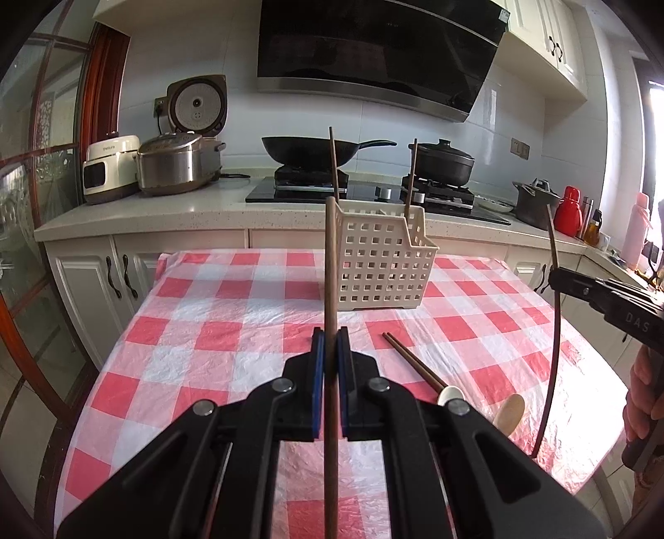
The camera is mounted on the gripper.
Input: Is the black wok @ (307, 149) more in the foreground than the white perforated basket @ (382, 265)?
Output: no
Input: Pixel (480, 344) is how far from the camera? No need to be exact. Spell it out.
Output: thirty-two centimetres
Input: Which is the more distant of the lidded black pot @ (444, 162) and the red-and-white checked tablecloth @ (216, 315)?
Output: the lidded black pot
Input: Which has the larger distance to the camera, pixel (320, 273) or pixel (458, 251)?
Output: pixel (458, 251)
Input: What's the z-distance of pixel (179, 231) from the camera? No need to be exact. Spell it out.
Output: forty-nine centimetres
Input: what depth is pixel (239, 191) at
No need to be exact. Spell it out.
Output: sixty-eight centimetres
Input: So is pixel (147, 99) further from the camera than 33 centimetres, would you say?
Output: yes
